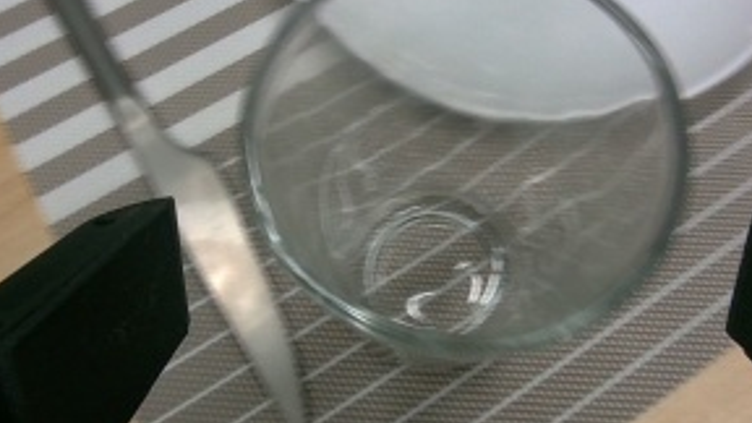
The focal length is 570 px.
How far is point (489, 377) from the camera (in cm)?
17.2
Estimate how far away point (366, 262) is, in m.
0.18
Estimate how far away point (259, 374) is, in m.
0.17
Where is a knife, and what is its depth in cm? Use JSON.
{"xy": [178, 173], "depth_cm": 19.0}
